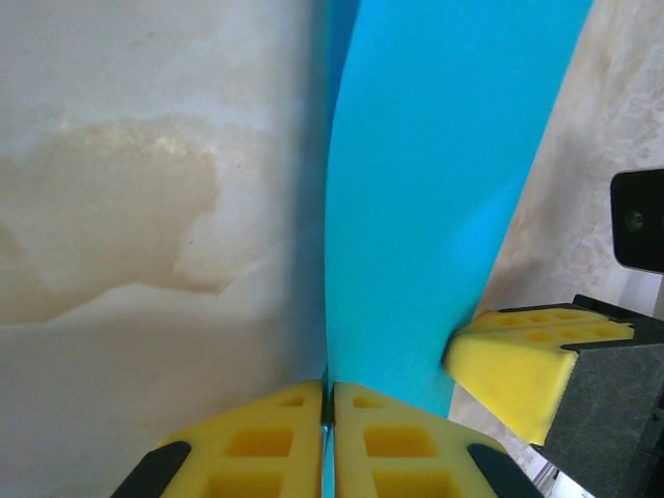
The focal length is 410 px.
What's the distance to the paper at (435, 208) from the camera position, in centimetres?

10.9

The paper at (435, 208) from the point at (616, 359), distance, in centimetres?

7.9

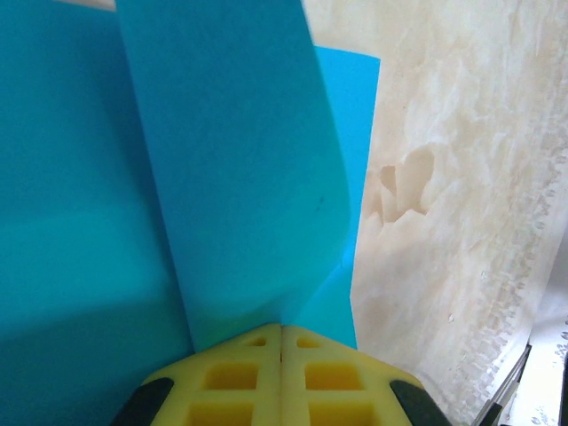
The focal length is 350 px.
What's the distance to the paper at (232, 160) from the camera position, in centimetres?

6.2

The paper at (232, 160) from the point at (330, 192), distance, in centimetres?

2.8

